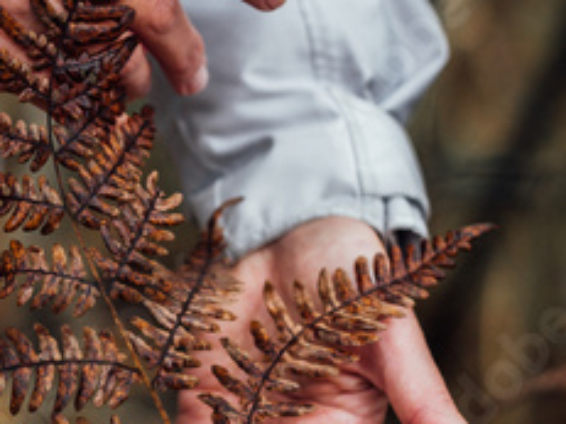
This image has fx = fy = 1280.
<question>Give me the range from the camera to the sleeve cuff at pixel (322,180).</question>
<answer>75.1 cm</answer>
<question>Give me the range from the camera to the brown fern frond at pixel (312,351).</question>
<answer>51.5 cm</answer>
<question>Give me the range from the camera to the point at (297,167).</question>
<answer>76.5 cm</answer>
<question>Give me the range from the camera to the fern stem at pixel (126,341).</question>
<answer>50.9 cm</answer>
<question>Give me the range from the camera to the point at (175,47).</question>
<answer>64.3 cm</answer>
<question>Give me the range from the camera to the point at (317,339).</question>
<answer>52.0 cm</answer>
